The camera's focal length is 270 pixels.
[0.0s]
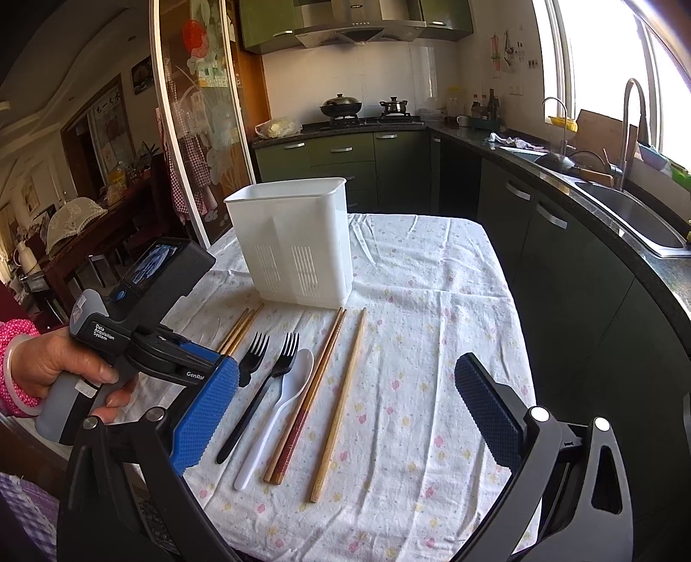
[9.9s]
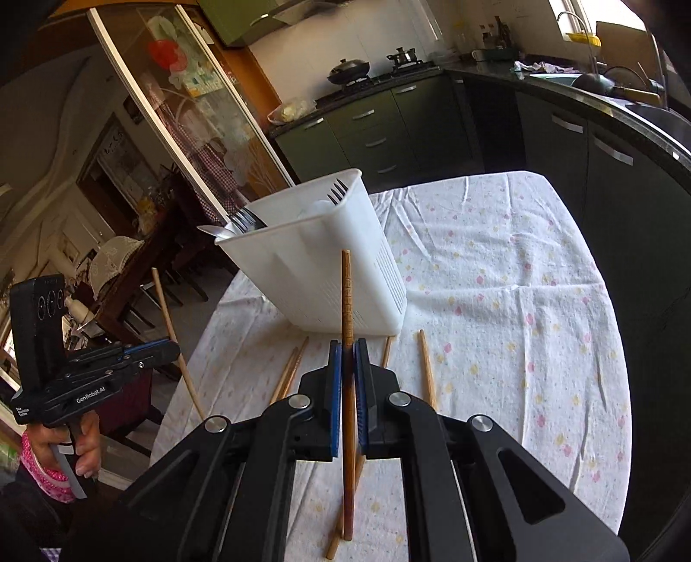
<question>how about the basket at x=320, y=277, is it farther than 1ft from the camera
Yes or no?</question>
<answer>No</answer>
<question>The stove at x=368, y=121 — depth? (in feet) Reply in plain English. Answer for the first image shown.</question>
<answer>About 6ft from the camera.</answer>
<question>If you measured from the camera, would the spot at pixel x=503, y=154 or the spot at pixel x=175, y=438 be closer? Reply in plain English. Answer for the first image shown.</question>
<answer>The spot at pixel x=175, y=438 is the nearer one.</answer>
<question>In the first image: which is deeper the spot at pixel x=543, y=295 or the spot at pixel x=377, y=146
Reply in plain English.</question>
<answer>The spot at pixel x=377, y=146 is further away.</answer>
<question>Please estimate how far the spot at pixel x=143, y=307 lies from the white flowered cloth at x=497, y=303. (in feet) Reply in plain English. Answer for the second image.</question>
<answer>approx 12ft</answer>
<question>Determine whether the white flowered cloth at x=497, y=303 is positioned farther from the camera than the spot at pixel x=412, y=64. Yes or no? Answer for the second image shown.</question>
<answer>No</answer>
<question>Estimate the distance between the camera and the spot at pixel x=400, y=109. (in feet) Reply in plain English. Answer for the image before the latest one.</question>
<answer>I'd say 6ft.</answer>
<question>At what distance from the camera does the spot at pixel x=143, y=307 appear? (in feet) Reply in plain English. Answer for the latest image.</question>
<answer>About 9ft.</answer>
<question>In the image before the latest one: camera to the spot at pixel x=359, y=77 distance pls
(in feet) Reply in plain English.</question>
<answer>The spot at pixel x=359, y=77 sits about 6ft away.</answer>
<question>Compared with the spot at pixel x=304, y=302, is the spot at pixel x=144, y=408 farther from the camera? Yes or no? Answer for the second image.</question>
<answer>Yes</answer>
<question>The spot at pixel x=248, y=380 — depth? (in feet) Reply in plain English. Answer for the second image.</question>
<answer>That's 1ft.</answer>
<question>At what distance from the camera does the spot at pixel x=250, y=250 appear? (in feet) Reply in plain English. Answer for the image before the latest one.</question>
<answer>1ft, roughly.</answer>
